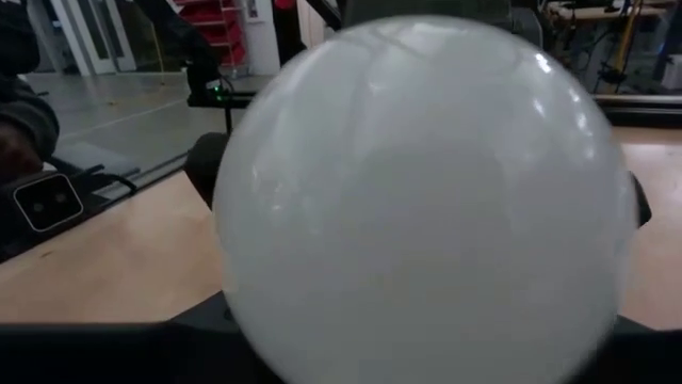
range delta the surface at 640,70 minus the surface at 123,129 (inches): -44.3
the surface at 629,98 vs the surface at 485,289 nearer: surface at 485,289
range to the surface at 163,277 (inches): 9.9
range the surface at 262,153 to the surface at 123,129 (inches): 148.0
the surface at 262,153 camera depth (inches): 2.4
